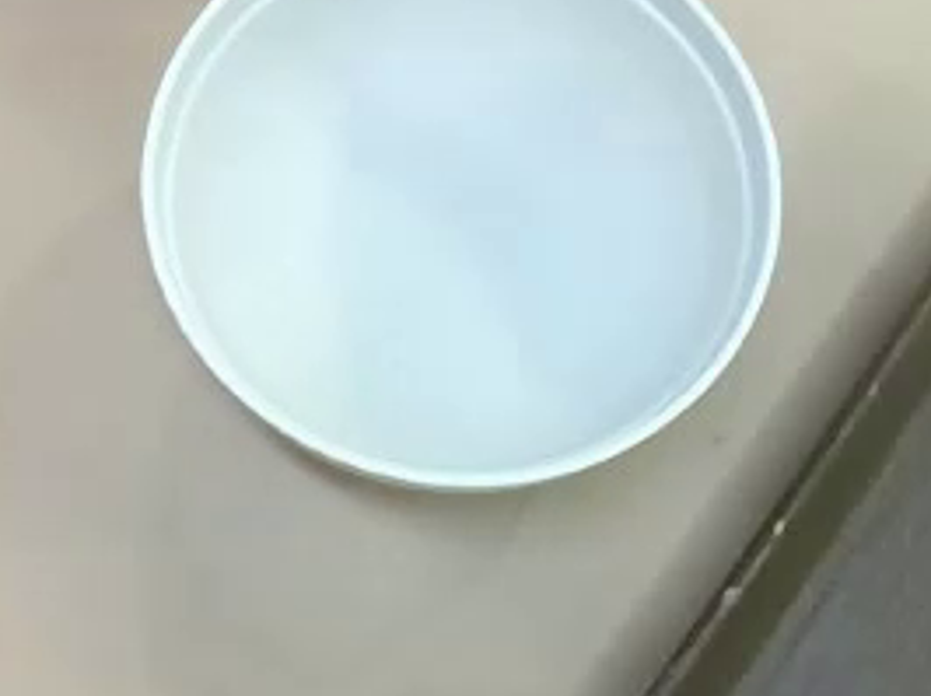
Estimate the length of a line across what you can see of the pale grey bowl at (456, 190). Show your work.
Real span ≈ 11.3 cm
Edge pixels: (141, 194), (778, 194)
Apparent span = 778 - 141 = 637 px
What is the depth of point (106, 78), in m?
0.26
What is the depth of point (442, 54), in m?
0.25
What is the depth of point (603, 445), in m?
0.22
